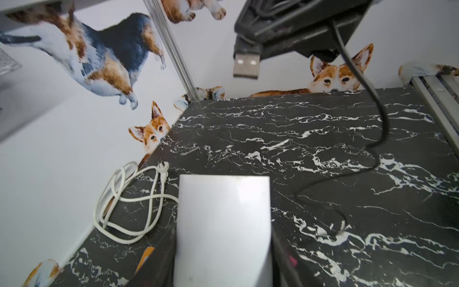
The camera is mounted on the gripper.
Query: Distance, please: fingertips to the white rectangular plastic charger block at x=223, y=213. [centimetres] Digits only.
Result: 3.2
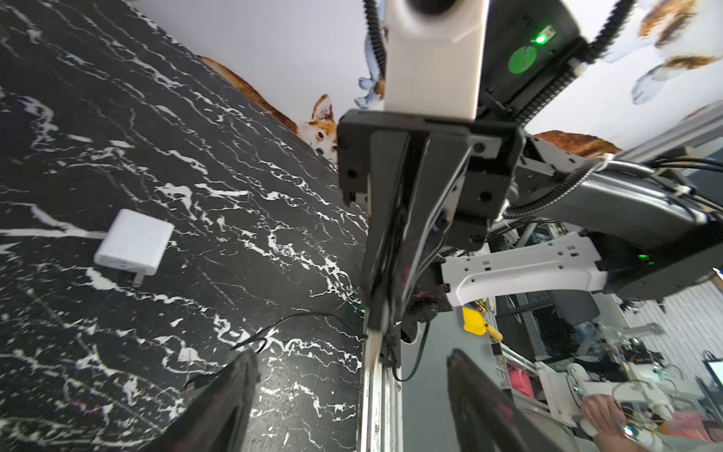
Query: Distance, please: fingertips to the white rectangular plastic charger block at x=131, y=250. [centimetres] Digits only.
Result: 27.3
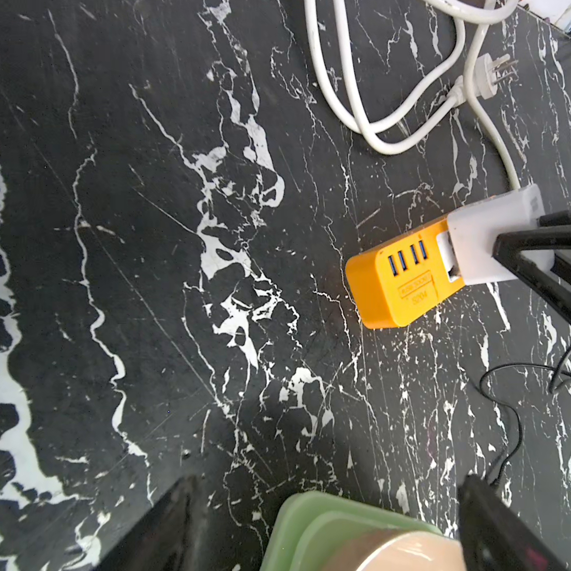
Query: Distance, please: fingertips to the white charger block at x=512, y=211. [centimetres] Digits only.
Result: 18.4
